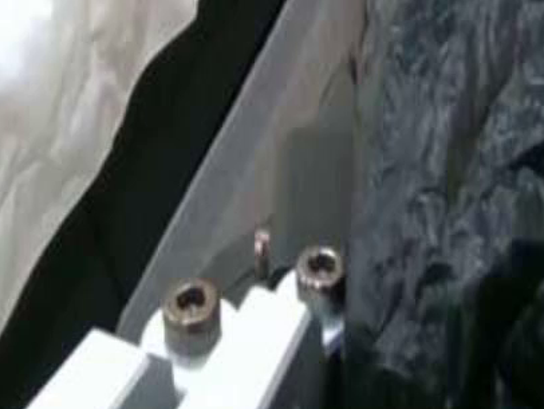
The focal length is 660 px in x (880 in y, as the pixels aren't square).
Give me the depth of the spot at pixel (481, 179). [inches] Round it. 3
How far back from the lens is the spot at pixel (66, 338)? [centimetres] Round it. 44
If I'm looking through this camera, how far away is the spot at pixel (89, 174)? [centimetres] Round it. 37
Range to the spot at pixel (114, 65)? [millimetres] 387
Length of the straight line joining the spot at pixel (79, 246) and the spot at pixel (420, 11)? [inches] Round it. 15
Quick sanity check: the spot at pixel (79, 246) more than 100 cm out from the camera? nope
